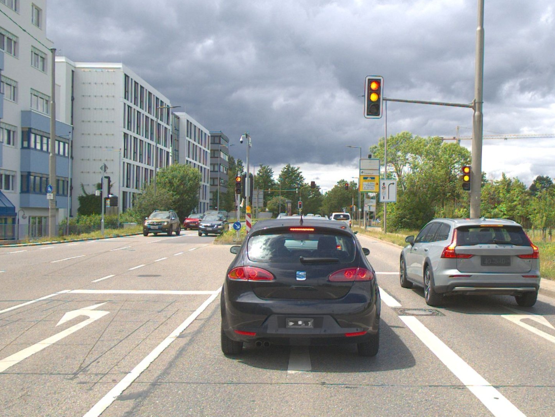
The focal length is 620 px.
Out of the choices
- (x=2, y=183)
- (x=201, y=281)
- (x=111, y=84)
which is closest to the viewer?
(x=201, y=281)

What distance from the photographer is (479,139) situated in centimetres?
2203

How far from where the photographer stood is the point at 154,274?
15886mm

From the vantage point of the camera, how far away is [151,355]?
687 centimetres

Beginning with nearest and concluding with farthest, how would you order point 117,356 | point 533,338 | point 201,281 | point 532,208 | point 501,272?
point 117,356 → point 533,338 → point 501,272 → point 201,281 → point 532,208

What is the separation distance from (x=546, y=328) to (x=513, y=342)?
1.22m

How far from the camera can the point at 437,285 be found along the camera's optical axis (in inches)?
412

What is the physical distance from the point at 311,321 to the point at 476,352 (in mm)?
2015

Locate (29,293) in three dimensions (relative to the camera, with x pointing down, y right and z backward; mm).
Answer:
(1573, -4801, -12397)

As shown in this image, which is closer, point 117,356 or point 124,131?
point 117,356

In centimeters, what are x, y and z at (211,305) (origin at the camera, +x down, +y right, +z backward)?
(155, -111, -1060)

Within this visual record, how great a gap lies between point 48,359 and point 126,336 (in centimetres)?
128

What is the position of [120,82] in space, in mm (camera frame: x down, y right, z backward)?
(-14869, -19487, -78862)

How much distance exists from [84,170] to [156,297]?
71.1 metres

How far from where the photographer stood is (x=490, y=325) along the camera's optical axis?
8678mm

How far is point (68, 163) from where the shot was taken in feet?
208

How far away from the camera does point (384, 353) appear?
6.86 meters

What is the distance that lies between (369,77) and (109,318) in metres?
14.9

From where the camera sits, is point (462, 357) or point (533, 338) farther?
point (533, 338)

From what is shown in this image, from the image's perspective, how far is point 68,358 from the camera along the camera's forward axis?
6.68 meters

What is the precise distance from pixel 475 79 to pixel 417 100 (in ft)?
7.33

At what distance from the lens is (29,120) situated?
183 feet

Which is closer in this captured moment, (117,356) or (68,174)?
(117,356)
